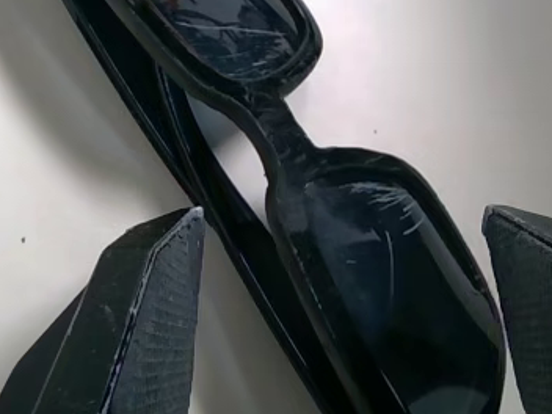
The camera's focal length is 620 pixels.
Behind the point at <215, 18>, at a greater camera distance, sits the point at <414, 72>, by 1.4 inches.
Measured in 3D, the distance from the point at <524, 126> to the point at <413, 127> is 1.3 inches.
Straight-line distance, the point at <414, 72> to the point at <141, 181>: 2.9 inches.
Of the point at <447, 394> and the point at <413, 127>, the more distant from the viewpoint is the point at <413, 127>.
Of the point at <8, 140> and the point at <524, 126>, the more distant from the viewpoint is the point at <524, 126>.
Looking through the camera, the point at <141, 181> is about 4.7 inches away.
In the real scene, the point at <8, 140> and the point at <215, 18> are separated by 1.7 inches, point to point.
